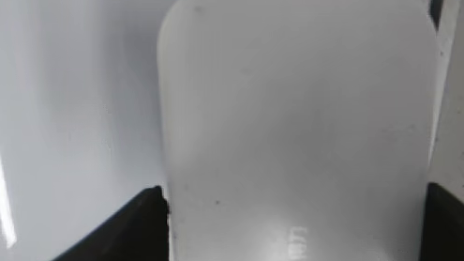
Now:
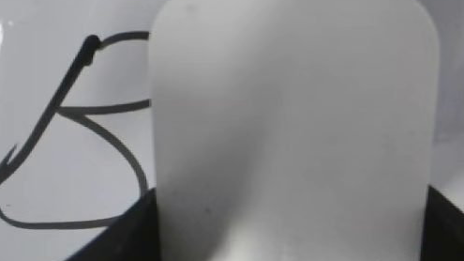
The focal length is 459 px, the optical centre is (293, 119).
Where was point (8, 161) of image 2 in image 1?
out of view
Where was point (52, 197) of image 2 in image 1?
out of view
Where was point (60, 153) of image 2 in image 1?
out of view
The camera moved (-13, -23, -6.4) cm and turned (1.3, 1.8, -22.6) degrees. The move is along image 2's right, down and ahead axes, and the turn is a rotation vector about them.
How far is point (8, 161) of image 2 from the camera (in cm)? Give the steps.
In image 1: out of view, so can't triangulate
Depth by eye ≈ 14.5 cm
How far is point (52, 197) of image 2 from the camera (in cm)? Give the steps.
In image 1: out of view, so can't triangulate
Depth by eye ≈ 14.8 cm
